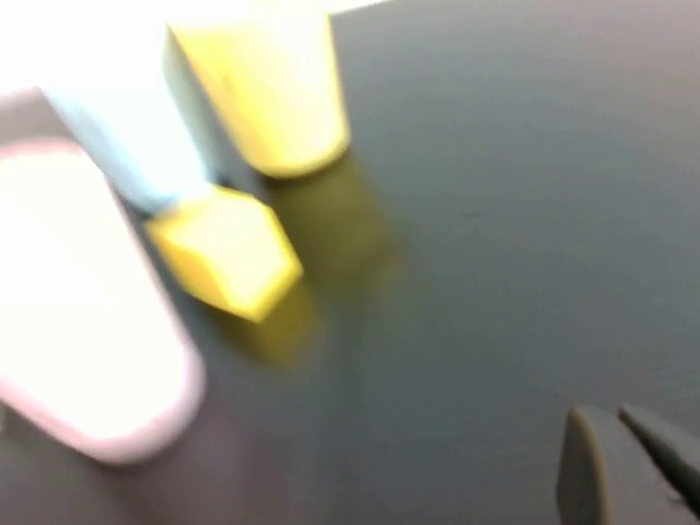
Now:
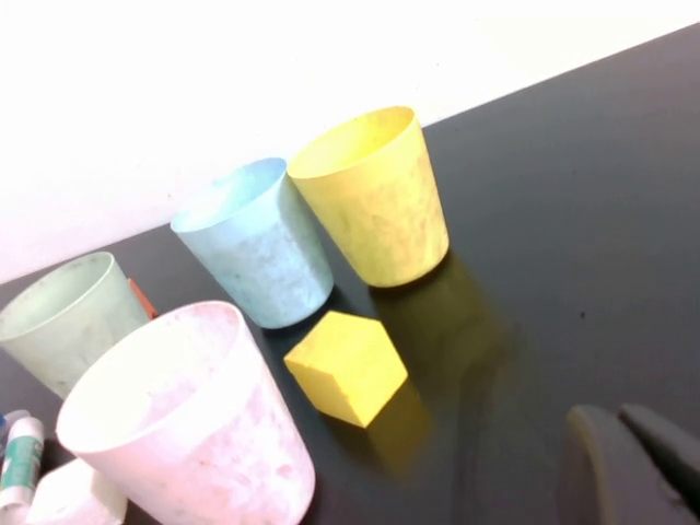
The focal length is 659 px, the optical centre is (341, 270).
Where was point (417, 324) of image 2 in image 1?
[313, 217]
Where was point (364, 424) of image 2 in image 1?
[249, 315]
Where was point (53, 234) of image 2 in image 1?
out of view
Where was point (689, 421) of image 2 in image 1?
[575, 319]
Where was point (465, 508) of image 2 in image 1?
[345, 397]
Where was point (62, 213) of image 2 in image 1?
out of view
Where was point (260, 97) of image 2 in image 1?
out of view
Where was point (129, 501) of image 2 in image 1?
out of view
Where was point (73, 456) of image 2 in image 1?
out of view
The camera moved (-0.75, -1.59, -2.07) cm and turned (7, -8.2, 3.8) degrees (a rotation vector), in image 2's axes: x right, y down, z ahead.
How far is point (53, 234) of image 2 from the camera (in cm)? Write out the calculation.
Match in image 1: out of view, so can't triangulate
Depth by eye ≈ 74.6 cm
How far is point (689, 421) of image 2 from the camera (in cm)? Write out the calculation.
Match in image 1: (575, 319)
Lens distortion: small
With the camera's turn undone = (575, 319) rotated by (-7, 8.2, -3.8) degrees = (698, 387)
Disparity in y = 387 - 421 = -34 px
Pixels from centre = 387 - 270 = 117 px
Depth = (focal length · move down - pixels from centre · move ahead) / disparity = (659 · (-1.59) - 117 · (-2.07)) / (-34) = (-1047.81 - (-242.19)) / (-34) = -805.62 / (-34) = 23.7 cm
